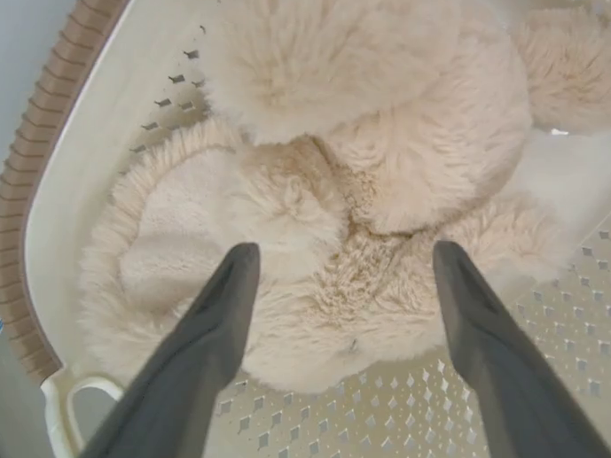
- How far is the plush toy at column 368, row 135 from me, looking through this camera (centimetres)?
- 15.1 cm
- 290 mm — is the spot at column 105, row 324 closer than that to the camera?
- yes
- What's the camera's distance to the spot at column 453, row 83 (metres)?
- 0.148 m
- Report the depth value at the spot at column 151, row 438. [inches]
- 2.6 in
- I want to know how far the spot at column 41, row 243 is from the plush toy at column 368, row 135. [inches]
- 5.6 in
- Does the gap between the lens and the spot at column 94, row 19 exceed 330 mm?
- no
